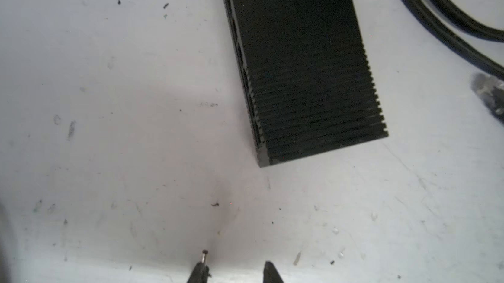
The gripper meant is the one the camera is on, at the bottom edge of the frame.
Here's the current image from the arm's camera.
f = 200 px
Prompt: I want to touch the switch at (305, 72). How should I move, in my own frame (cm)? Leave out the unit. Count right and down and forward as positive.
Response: 4.0, -7.6, 5.2

